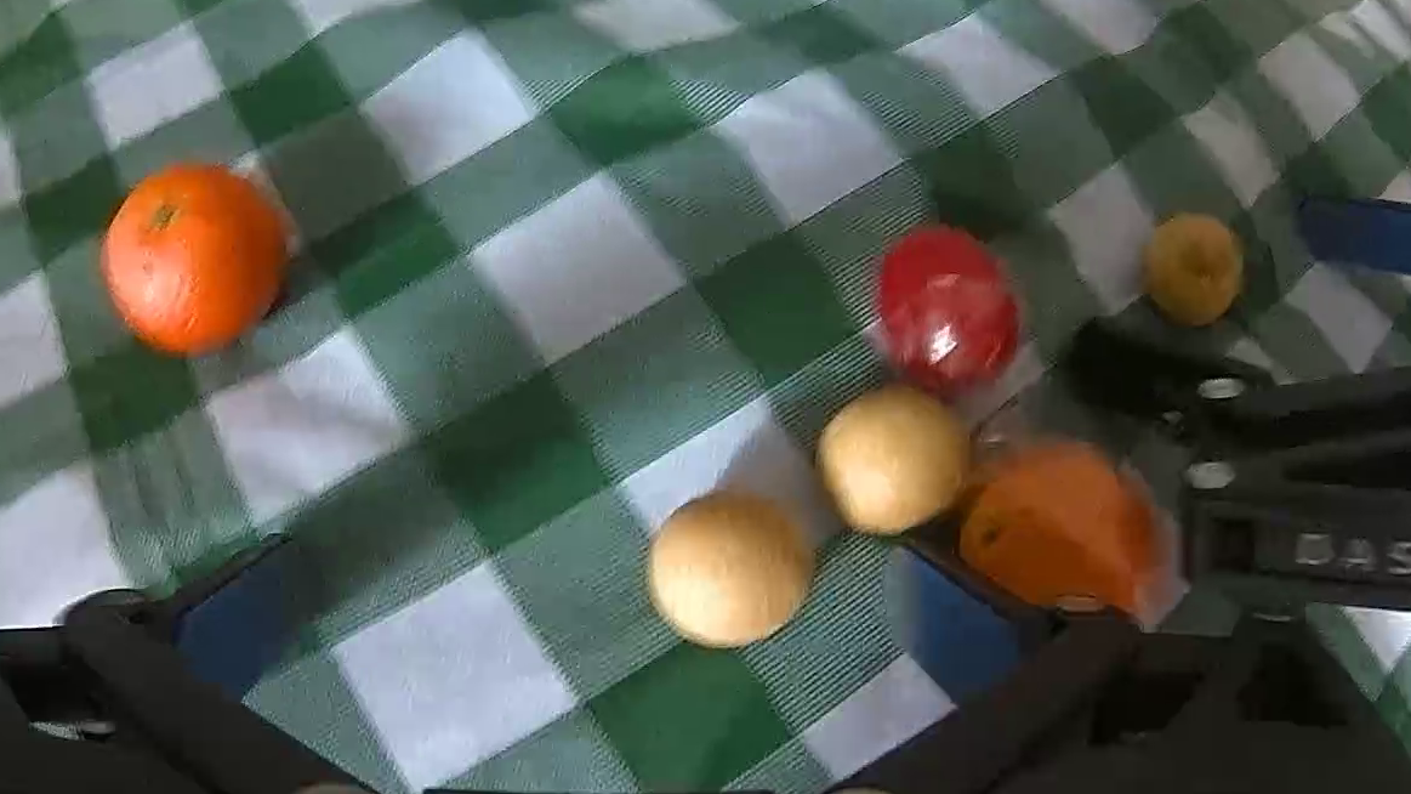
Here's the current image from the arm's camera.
Suppose the camera faces due south. Is the golden-brown round fruit near <1192, 265> on the east or west side of the tan ball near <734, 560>?

West.

Would a person facing the camera see the tan ball to the right of the golden-brown round fruit near <1192, 265>?

Yes.

If you swept your eyes up from the bottom edge of the picture, which of the golden-brown round fruit near <1192, 265> or the tan ball would you come to first?

The tan ball.

